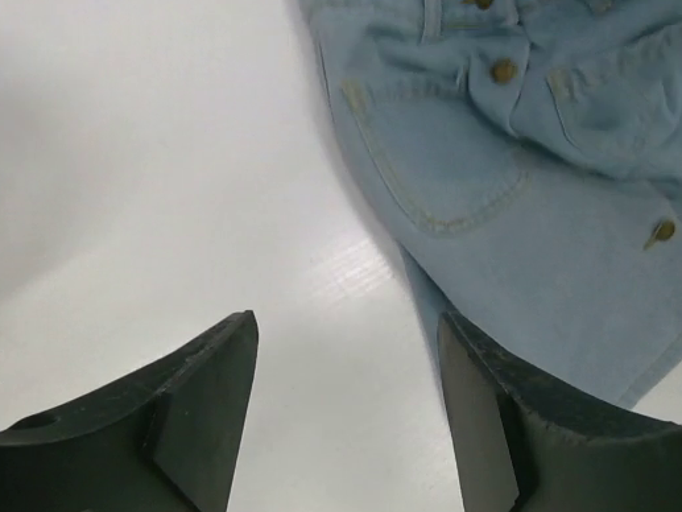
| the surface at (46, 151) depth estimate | 32.3 centimetres |
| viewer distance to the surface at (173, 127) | 34.1 centimetres |
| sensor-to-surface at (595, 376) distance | 31.3 centimetres |
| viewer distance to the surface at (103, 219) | 31.9 centimetres |
